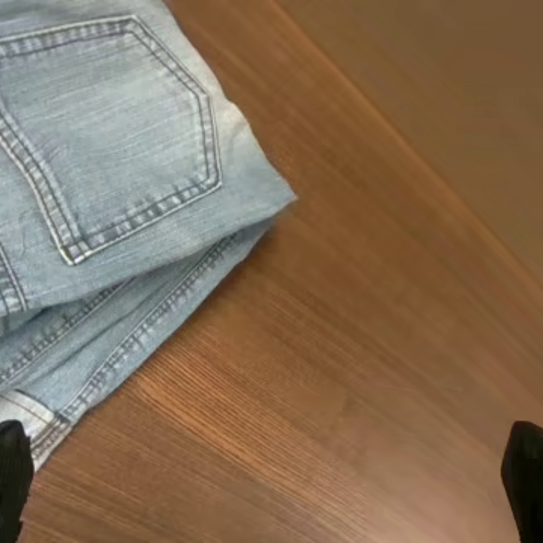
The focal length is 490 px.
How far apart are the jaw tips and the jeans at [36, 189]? 8.8 in.
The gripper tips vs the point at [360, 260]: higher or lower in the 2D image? Lower.
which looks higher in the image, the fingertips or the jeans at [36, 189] The jeans at [36, 189].
